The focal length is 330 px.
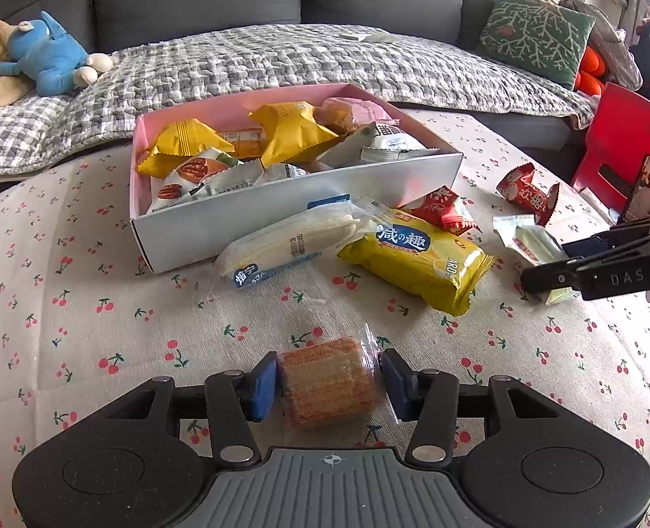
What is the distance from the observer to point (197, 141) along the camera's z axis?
0.225 m

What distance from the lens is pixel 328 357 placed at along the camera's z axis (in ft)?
0.439

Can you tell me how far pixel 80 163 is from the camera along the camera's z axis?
29.7 centimetres

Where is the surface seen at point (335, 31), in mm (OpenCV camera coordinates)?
(20, -534, 614)

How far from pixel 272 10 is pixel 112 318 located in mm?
874

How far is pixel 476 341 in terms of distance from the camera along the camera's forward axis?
0.179m

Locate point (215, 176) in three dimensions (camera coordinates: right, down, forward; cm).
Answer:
(-6.5, -5.3, 18.3)

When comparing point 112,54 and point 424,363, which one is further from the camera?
point 112,54

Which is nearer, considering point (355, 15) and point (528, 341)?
point (528, 341)

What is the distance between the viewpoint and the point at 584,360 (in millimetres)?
168

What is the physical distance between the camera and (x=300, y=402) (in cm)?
12.4

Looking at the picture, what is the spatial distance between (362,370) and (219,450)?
0.081m

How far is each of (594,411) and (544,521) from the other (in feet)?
0.592

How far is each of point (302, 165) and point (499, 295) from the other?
187 millimetres

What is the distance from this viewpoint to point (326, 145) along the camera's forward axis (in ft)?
0.880

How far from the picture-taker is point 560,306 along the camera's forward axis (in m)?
0.201

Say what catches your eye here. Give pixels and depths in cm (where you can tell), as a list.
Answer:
- yellow biscuit pack (415, 259): 18.7 cm
- open pink-lined box (289, 197): 20.5 cm
- blue plush toy (48, 59)
- grey checked quilt (268, 64): 38.4 cm
- green cushion (536, 35): 72.8 cm
- clear-wrapped orange wafer square (327, 382)

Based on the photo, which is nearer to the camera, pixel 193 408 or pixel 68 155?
pixel 193 408
